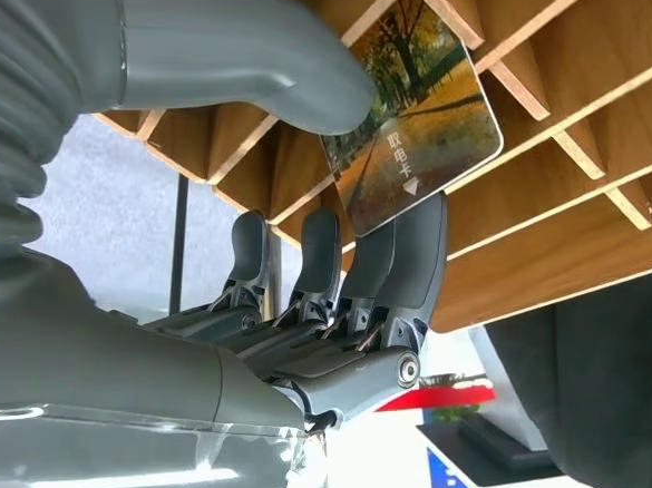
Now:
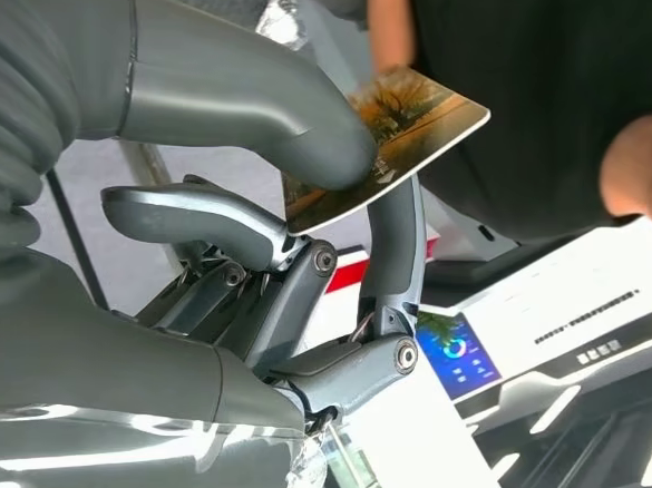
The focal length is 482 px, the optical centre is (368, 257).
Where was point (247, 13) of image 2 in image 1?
hidden
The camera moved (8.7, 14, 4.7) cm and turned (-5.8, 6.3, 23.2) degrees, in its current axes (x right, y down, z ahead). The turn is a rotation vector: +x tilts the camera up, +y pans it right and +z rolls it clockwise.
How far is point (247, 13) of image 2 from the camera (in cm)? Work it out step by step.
Match in image 1: hidden, so can't triangulate
Depth ≈ 123.8 cm
